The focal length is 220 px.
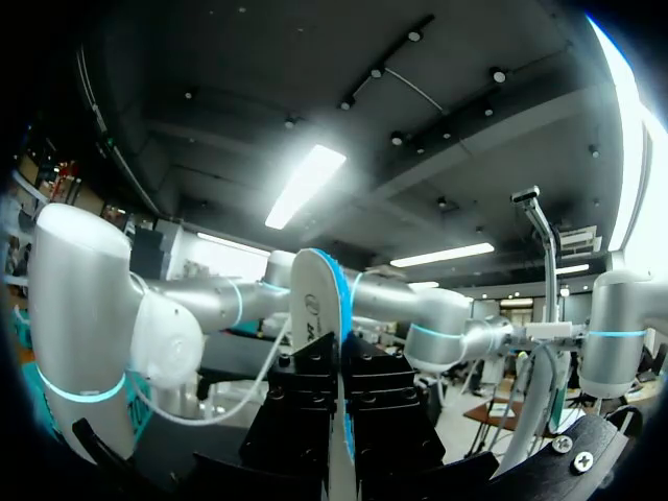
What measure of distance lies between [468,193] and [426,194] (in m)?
0.653

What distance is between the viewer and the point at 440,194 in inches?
117.34

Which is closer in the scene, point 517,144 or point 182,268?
point 517,144

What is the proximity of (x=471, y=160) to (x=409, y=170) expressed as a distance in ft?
2.880

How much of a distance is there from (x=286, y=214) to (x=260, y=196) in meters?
1.254

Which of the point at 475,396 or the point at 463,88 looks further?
the point at 475,396

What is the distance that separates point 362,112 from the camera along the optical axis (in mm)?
1982

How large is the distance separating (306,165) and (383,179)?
105.9cm

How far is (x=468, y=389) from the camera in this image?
302.9 cm

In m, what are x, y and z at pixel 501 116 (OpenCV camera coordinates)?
(1.351, -1.217, 1.222)

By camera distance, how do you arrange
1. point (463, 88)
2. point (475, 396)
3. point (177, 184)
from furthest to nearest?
1. point (177, 184)
2. point (475, 396)
3. point (463, 88)

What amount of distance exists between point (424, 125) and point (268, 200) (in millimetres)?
3031

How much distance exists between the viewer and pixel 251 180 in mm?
3352

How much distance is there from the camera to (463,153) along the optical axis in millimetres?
1737

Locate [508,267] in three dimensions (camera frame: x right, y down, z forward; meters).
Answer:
(3.787, 0.216, 4.031)

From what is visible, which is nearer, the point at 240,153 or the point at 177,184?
the point at 240,153

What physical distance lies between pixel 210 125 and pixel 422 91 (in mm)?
2494

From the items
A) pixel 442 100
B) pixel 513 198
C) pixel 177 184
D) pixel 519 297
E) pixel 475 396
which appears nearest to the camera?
pixel 442 100

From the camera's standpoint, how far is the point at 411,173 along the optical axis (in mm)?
2229

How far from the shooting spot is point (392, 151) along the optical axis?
8.053ft

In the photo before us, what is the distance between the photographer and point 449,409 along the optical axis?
88.42 inches

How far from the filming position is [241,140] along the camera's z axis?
225.5 cm

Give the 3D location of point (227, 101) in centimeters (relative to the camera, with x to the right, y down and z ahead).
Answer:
(-141.9, -190.5, 189.1)
